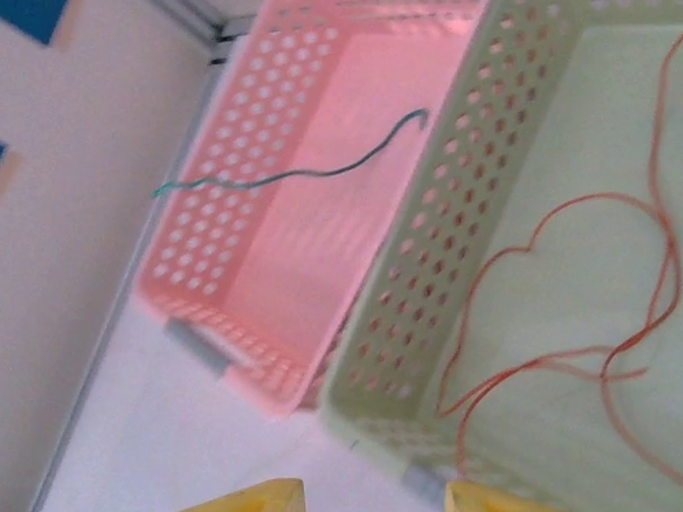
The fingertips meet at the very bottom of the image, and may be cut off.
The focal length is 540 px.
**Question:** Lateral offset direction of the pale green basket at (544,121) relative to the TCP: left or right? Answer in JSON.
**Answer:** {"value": "right"}

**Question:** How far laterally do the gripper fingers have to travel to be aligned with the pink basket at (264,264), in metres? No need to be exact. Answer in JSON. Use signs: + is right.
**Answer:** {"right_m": -0.09}

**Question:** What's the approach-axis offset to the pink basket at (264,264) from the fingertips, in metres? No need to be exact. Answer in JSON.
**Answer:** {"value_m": 0.35}

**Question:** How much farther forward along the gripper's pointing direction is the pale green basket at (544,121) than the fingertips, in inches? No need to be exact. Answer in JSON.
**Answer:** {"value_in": 11}

